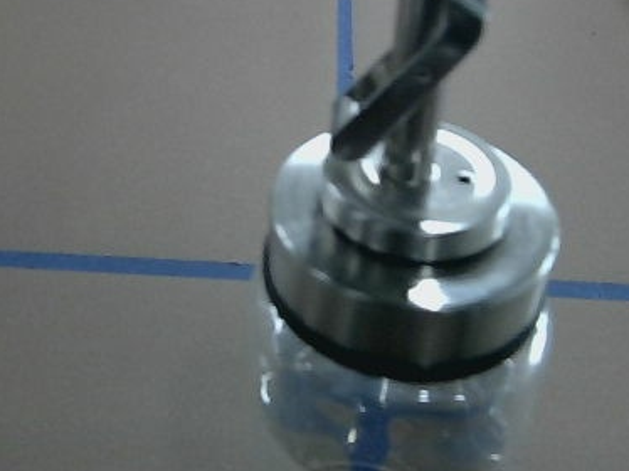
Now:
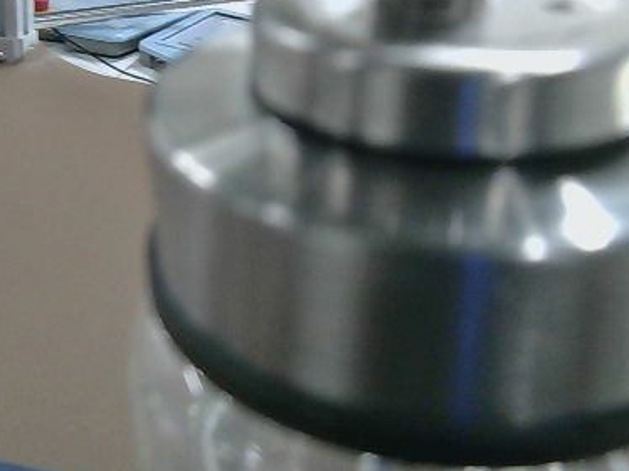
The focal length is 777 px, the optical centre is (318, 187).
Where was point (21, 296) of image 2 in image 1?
out of view
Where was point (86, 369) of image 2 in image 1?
out of view
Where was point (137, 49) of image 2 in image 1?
out of view
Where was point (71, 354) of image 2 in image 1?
out of view
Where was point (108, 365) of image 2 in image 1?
out of view
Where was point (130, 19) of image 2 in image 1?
out of view
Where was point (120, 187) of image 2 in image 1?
out of view
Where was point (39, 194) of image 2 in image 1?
out of view
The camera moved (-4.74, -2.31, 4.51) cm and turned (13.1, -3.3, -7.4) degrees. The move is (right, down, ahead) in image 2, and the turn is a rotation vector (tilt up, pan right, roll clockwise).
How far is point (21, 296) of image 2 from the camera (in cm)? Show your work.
Same point in image 1: out of view, so can't triangulate
Estimated depth ≈ 38.6 cm
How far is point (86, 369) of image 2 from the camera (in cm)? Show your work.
Same point in image 1: out of view, so can't triangulate
Estimated depth ≈ 34.8 cm
